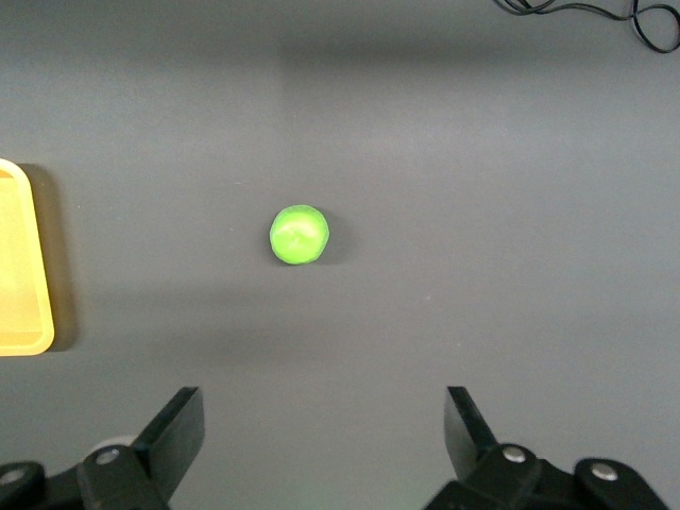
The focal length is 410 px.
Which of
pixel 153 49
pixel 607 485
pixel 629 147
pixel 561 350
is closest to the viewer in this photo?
pixel 607 485

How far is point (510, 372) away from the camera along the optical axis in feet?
1.998

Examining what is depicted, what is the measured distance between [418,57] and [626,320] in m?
0.480

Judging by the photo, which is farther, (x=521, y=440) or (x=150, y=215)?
(x=521, y=440)

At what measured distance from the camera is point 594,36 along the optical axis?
20.80 inches

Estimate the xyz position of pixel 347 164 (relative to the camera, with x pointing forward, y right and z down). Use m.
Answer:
(0.550, 0.007, -0.124)

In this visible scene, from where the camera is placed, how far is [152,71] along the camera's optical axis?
523mm

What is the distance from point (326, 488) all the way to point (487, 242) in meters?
0.448

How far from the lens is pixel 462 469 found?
12.3cm

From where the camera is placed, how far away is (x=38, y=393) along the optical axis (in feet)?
1.957

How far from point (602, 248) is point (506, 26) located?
1.084 feet

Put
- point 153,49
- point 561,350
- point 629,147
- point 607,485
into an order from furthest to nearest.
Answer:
point 561,350
point 629,147
point 153,49
point 607,485

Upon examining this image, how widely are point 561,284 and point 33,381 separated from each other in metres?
0.778

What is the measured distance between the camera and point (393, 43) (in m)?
0.524

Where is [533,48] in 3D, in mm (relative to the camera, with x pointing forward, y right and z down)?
(529, 248, -271)

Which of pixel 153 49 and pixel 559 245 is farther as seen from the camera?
pixel 559 245

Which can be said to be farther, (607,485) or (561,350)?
(561,350)

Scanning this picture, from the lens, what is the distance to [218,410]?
0.609 meters

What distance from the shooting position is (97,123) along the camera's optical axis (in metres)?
0.533

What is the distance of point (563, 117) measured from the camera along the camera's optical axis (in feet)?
1.791

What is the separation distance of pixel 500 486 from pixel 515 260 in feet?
1.747

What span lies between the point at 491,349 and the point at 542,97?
1.166 feet

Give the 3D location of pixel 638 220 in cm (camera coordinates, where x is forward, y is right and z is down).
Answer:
(57.3, 41.5, -5.1)
